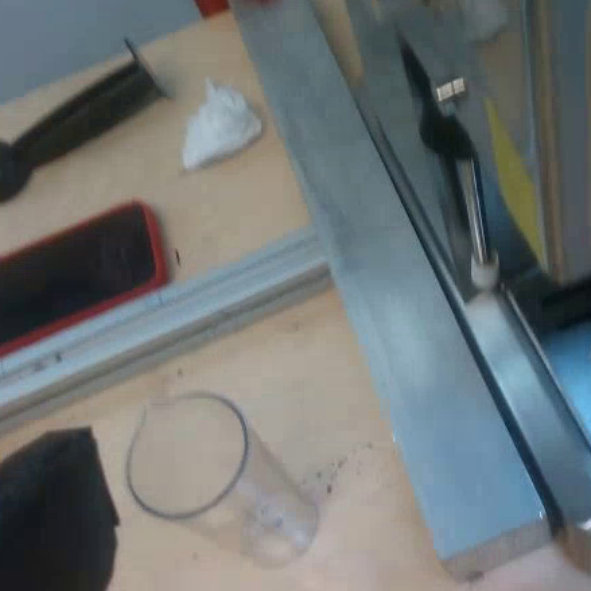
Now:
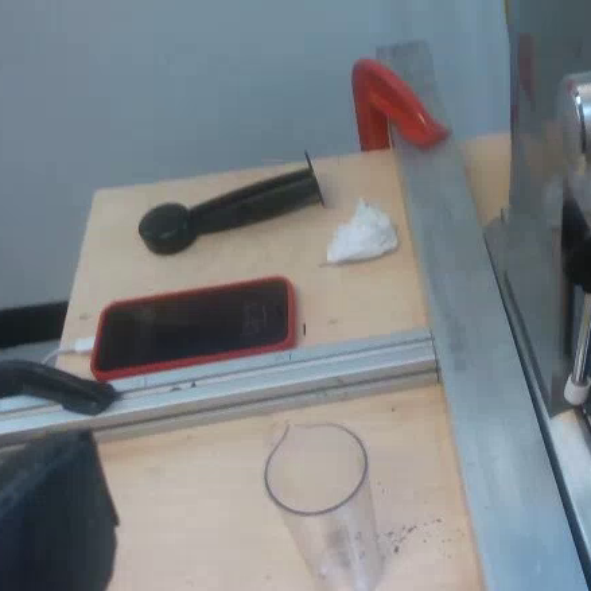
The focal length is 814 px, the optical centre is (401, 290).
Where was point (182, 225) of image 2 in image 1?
[7, 165]
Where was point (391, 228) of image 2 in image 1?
[248, 109]
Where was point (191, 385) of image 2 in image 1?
[57, 359]
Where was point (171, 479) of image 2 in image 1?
hidden
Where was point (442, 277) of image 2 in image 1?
[313, 161]
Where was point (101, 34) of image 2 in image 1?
out of view
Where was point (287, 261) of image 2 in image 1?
[141, 178]
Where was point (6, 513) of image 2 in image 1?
on the gripper
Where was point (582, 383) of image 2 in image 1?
[488, 262]
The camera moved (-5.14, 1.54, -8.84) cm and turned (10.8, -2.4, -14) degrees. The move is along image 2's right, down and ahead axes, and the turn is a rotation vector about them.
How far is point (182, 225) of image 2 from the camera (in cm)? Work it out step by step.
Same point in image 1: (7, 165)
Lens distortion: small
Corrected for the turn = (7, 165) rotated by (-10.8, 2.4, 14) degrees = (78, 235)
Shift in x = 78 - 182 = -104 px
Pixels from centre = 78 - 401 = -323 px
Depth = (focal length × move right - pixels from centre × move ahead) / shift = (814 × (-5.14) - (-323) × (-8.84)) / (-104) = (-4183.96 - 2855.32) / (-104) = -7039.28 / (-104) = 67.7 cm
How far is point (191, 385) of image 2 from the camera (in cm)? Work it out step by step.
Same point in image 1: (57, 359)
Lens distortion: small
Corrected for the turn = (57, 359) rotated by (-10.8, 2.4, 14) degrees = (63, 430)
Shift in x = 63 - 191 = -128 px
Pixels from centre = 63 - 401 = -338 px
Depth = (focal length × move right - pixels from centre × move ahead) / shift = (814 × (-5.14) - (-338) × (-8.84)) / (-128) = (-4183.96 - 2987.92) / (-128) = -7171.88 / (-128) = 56.0 cm
